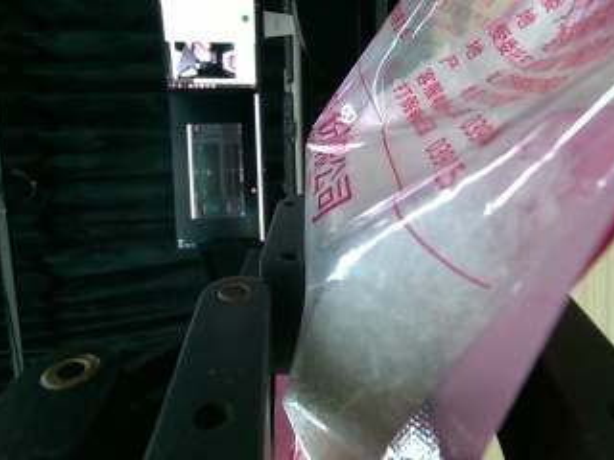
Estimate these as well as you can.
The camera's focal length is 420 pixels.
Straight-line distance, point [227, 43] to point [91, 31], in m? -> Estimated: 0.805m.
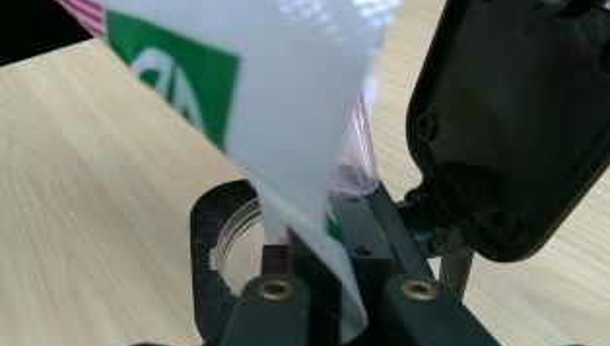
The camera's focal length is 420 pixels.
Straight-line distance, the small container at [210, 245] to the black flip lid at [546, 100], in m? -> Estimated: 0.106m.
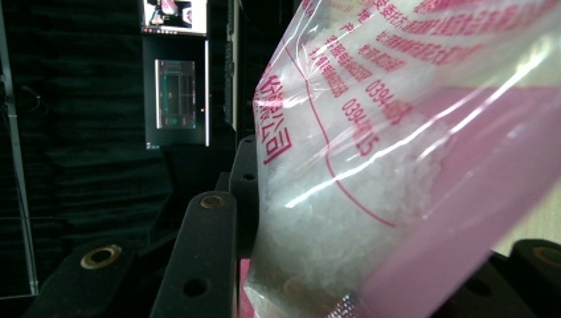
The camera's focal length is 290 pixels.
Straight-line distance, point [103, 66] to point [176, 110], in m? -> Estimated: 0.694m.
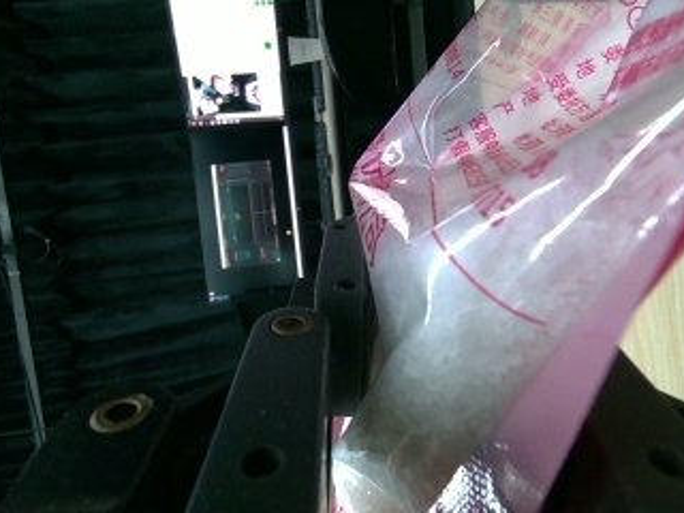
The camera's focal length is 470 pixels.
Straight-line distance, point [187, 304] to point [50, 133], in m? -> Estimated: 0.953m.
